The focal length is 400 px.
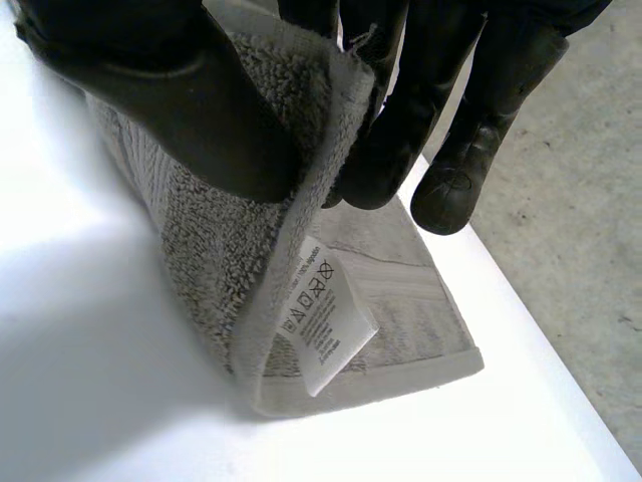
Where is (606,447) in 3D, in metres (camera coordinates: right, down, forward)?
(0.386, 0.280, 0.524)

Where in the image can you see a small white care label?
(326, 321)

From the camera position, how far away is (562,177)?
60.6 cm

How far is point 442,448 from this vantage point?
0.25m

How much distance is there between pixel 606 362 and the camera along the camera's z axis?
0.59 m

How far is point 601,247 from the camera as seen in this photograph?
582 mm

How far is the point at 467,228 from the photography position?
0.66m

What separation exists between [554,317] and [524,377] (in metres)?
0.23

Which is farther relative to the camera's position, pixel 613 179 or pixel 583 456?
pixel 613 179

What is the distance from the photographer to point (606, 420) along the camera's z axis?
59.1 centimetres

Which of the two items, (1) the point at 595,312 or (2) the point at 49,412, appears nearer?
(2) the point at 49,412

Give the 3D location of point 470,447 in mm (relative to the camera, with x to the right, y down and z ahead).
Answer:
(106, 145, 272)

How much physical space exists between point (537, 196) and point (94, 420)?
66.2cm

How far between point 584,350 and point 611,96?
1.245ft

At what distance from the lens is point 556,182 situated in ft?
2.01

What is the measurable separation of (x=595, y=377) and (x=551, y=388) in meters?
0.17

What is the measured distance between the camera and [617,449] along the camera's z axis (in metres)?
0.56

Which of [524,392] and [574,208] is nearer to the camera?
[524,392]
